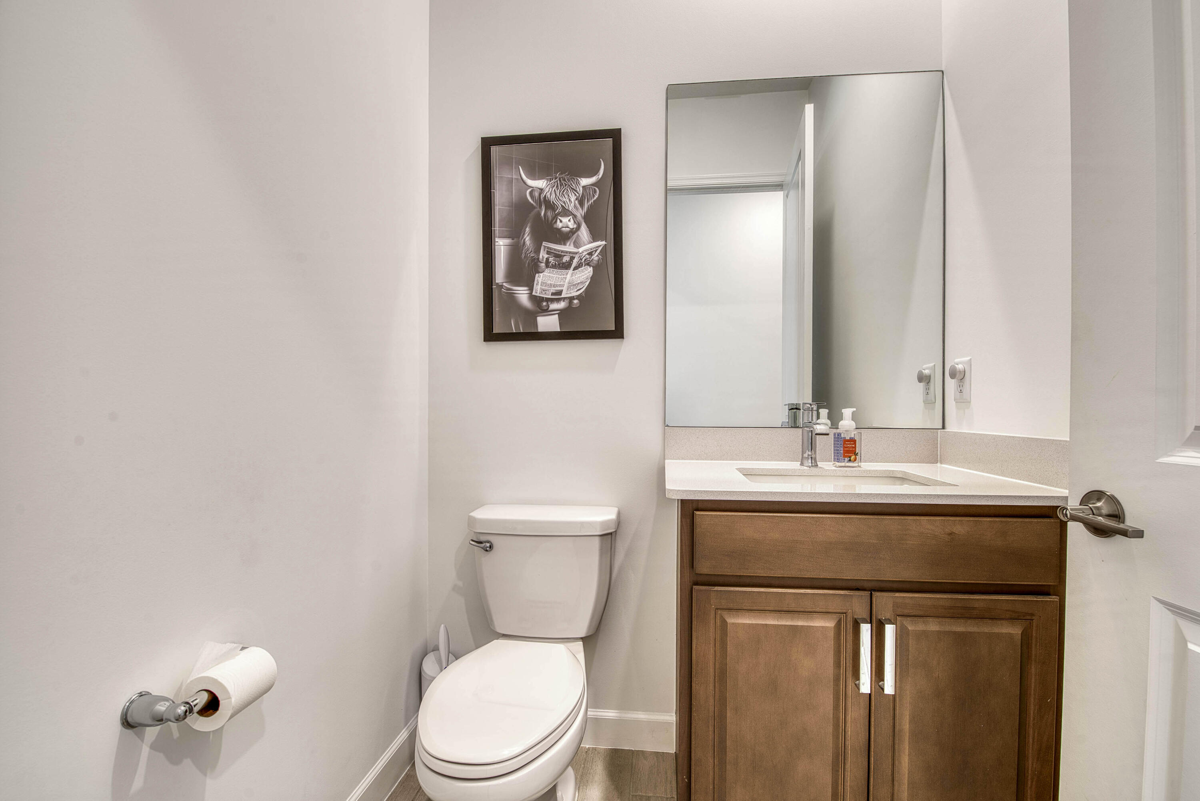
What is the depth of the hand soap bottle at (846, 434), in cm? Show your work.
Edge pixels: (846, 407), (846, 466)
Physical size ≈ 16.4 cm
Size in pixels = 466 - 407 = 59 px
Focal length ≈ 500 px
Distance from the camera = focal length × physical size / size in pixels = 500 × 16.4 / 59 = 139.0 cm
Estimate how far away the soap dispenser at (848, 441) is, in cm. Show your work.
Edge pixels: (846, 407), (846, 466)
Physical size ≈ 16.4 cm
Size in pixels = 466 - 407 = 59 px
Distance from the camera = focal length × physical size / size in pixels = 500 × 16.4 / 59 = 139.0 cm
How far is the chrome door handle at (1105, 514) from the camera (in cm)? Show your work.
Edge pixels: (1069, 506), (1139, 538)
Physical size ≈ 11.0 cm
Size in pixels = √((1139 - 1069)² + (538 - 506)²) = 77 px
Distance from the camera = focal length × physical size / size in pixels = 500 × 11.0 / 77 = 71.4 cm
